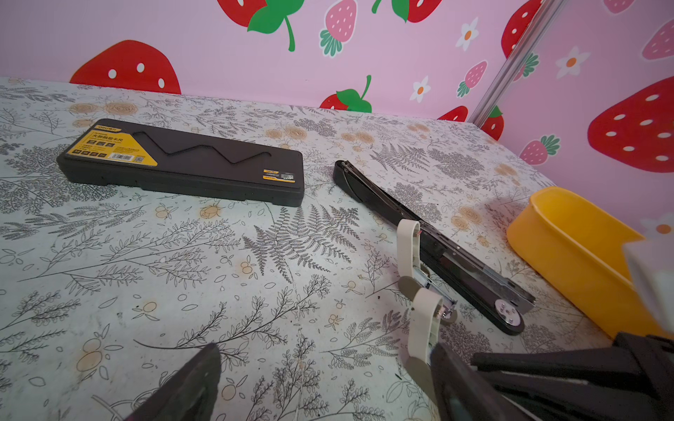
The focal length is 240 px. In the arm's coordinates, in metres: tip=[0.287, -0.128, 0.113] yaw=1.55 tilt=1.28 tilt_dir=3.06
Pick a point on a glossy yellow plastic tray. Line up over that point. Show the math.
Glossy yellow plastic tray: pixel (569, 251)
Going straight down, the gripper lands at: (294, 413)
Error right in the image ≈ 0.317 m
Error up in the image ≈ 0.150 m
Image right, in the arm's axes = (cos(yaw), sin(yaw)) = (cos(1.55), sin(1.55)) = (0.021, 1.000)
Image up, in the arm's axes = (-sin(yaw), cos(yaw)) = (-1.000, 0.021)
Move = error right × image right + error up × image up = 0.317 × (0.021, 1.000) + 0.150 × (-1.000, 0.021) = (-0.143, 0.320) m
New position = tip + move = (0.287, -0.128) + (-0.143, 0.320) = (0.144, 0.192) m
Length of the move = √((-0.143)² + 0.320²) = 0.350 m
Lined up to begin with (within 0.02 m)? 0.350 ≥ 0.02, so no
